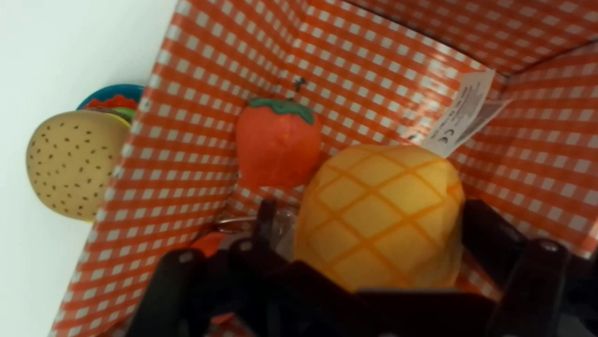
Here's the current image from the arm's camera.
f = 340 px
Q: depth of the orange-yellow oval pineapple plush toy at <380, 217>
In centimeters, please. Leave out the unit.
A: 13.8
Q: How far does the camera sit from the spot at pixel <23, 109> in centimeters? Leave out the unit.
A: 26.5
Q: Quick one: the spot at pixel <327, 317> or the spot at pixel <446, 145>, which is farther out from the camera?
A: spot at pixel <446, 145>
Q: Tell me the distance between the camera and the spot at pixel <541, 255>. In centimeters, please. Leave out the unit.
A: 10.8
Q: Compute the norm of the vector from the spot at pixel <430, 231> to the orange-yellow oval pineapple plush toy at <380, 217>. In centimeters, please. Leave out the unit.
A: 2.0
